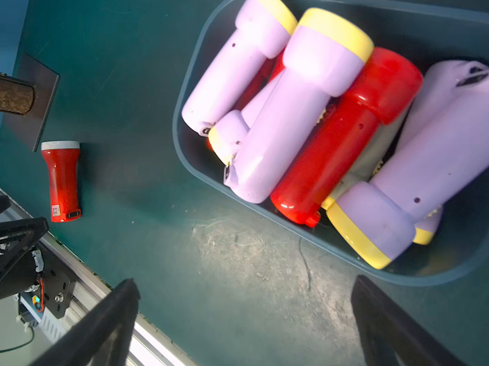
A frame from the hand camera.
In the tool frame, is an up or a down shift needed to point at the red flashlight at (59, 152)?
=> down
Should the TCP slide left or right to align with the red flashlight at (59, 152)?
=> left
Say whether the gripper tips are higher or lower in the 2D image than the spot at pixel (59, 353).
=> higher
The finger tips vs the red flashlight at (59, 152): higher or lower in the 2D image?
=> lower
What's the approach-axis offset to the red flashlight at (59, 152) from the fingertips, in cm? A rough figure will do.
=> ~25 cm
